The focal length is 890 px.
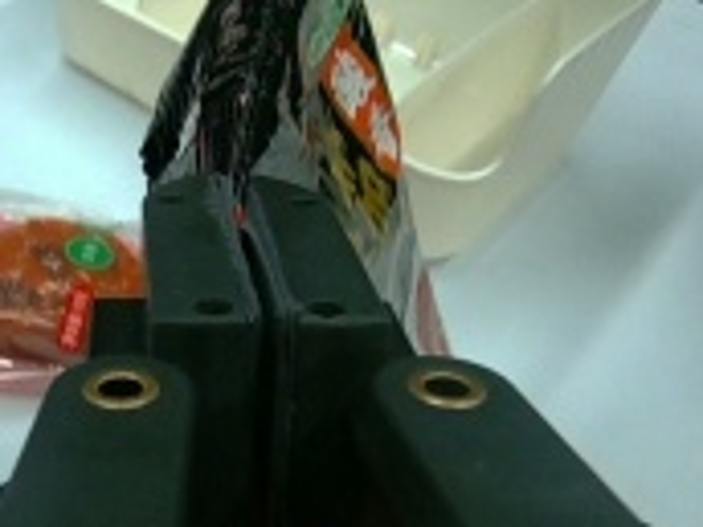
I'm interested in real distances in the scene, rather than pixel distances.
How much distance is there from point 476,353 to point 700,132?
20.0cm

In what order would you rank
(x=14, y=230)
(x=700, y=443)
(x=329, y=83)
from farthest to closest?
(x=700, y=443)
(x=14, y=230)
(x=329, y=83)

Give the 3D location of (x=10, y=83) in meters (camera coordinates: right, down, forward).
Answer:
(-0.156, -0.083, 0.387)

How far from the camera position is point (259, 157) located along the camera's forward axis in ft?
0.429

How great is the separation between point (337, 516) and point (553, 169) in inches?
13.61

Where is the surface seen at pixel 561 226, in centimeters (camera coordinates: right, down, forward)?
(8.4, -1.5, 39.0)

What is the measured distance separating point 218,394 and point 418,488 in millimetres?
22

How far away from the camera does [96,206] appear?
0.342 metres

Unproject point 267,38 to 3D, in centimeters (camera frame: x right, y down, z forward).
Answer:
(-1.3, -3.4, 13.4)

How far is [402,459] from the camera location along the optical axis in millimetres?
72

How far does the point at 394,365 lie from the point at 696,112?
42.9cm

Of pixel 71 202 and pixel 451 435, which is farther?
pixel 71 202

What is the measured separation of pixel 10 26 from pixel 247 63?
33.8 cm

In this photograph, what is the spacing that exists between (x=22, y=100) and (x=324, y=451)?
13.42 inches

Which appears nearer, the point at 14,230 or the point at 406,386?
the point at 406,386

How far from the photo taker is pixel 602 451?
31.1 cm

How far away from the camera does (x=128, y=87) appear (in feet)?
1.255

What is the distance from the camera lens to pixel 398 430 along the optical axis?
0.241ft

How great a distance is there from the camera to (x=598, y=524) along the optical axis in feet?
0.209

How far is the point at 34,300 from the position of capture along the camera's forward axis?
0.900 ft

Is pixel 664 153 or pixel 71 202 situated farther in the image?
pixel 664 153

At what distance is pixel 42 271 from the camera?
0.933 ft

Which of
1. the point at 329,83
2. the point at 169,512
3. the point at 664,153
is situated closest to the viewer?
the point at 169,512
